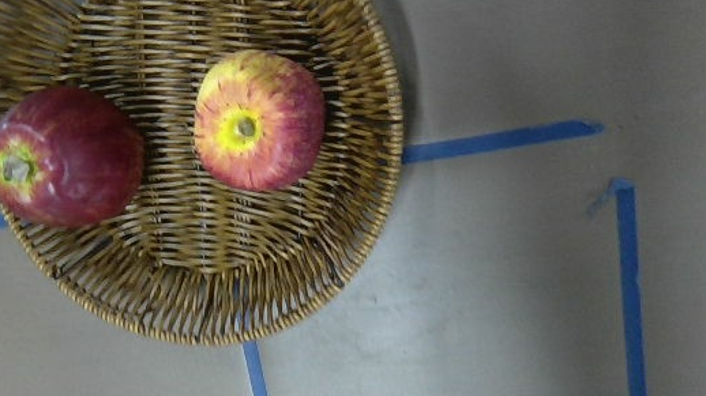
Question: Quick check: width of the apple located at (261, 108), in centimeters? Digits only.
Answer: 6.7

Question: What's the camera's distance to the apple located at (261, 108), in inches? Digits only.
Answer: 12.4

